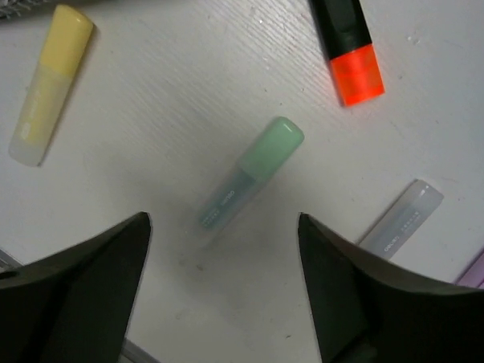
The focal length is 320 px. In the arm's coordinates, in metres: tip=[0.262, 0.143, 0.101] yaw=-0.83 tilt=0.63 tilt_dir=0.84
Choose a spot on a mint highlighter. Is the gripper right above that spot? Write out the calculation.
Mint highlighter: pixel (255, 168)
Spot straight below the gripper: (236, 179)
Error right in the picture ~ 0.013 m
Error up in the picture ~ 0.010 m
Picture right, in the arm's axes = (cos(yaw), sin(yaw)) = (cos(-0.83), sin(-0.83)) = (0.675, -0.738)
Picture up, in the arm's axes = (-sin(yaw), cos(yaw)) = (0.738, 0.675)
Move = error right * picture right + error up * picture up = 0.013 * (0.675, -0.738) + 0.010 * (0.738, 0.675) = (0.016, -0.003) m
Target = tip + move = (0.262, 0.143) + (0.016, -0.003) = (0.278, 0.140) m
Distance to move = sqrt(0.016**2 + (-0.003)**2) = 0.016 m
Lined up (within 0.02 m)? 0.016 < 0.02, so yes
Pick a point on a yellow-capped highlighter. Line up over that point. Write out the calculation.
Yellow-capped highlighter: pixel (71, 27)
Spot straight below the gripper: (236, 179)
Error right in the picture ~ -0.108 m
Error up in the picture ~ 0.100 m
Picture right, in the arm's axes = (cos(yaw), sin(yaw)) = (cos(-0.83), sin(-0.83)) = (0.675, -0.738)
Picture up, in the arm's axes = (-sin(yaw), cos(yaw)) = (0.738, 0.675)
Move = error right * picture right + error up * picture up = -0.108 * (0.675, -0.738) + 0.100 * (0.738, 0.675) = (0.001, 0.147) m
Target = tip + move = (0.262, 0.143) + (0.001, 0.147) = (0.263, 0.290) m
Distance to move = sqrt(0.001**2 + 0.147**2) = 0.147 m
Already lined up (within 0.02 m)? 0.147 >= 0.02, so no
